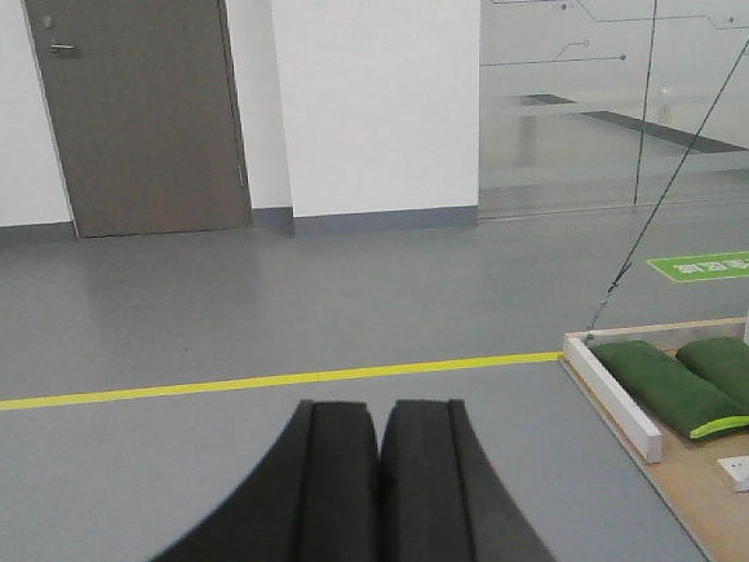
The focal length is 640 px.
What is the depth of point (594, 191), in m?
3.384
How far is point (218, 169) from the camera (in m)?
3.276
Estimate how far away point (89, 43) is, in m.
3.007
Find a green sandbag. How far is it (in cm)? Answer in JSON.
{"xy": [678, 397], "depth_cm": 156.2}
